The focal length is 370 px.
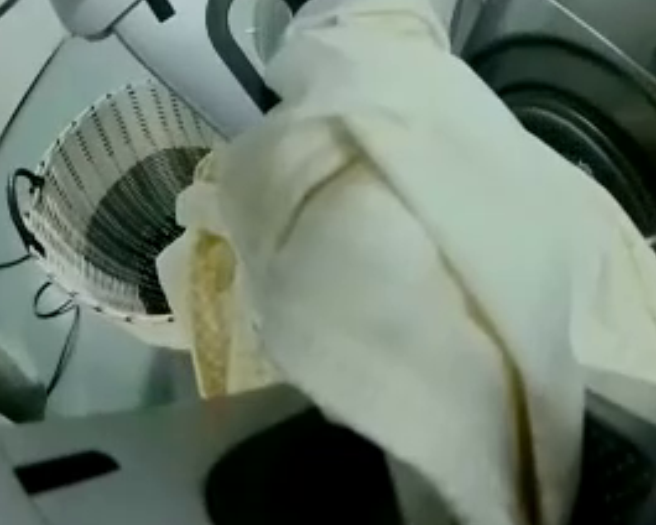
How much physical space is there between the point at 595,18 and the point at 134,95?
723 millimetres

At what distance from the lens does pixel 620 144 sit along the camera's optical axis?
0.157m

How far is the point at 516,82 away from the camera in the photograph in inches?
9.77

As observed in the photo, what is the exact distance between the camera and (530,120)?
0.242 meters

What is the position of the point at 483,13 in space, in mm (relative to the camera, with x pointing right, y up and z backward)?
(133, 233, -277)

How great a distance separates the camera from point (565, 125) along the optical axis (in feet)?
0.662

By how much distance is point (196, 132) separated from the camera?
70.3 centimetres

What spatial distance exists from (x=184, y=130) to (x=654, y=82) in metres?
0.741

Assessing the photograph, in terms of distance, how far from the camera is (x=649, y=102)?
12.8 centimetres

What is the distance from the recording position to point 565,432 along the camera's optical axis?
0.218 ft

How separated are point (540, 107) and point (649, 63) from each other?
0.107 metres

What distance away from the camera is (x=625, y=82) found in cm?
14.0

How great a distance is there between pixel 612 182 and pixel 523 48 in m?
0.136

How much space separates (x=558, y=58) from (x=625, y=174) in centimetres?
9.8

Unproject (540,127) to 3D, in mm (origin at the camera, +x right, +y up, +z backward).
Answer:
(154, 98, -232)

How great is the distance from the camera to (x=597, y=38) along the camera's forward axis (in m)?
0.150

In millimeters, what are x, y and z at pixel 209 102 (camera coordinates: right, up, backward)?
(-44, 53, -127)

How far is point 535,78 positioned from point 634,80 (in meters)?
0.098
